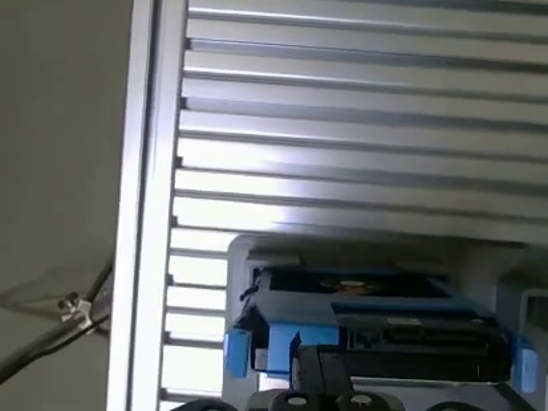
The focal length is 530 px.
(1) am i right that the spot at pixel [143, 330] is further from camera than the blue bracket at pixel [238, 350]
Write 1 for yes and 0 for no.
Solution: 1
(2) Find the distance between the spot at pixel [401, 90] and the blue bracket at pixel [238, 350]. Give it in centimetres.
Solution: 22.6
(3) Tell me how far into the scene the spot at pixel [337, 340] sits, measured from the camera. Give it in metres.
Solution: 0.196
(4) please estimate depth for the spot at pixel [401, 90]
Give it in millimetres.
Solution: 349
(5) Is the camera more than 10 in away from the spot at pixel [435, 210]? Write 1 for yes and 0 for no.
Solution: 1
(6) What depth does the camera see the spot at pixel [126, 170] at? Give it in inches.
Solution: 13.9
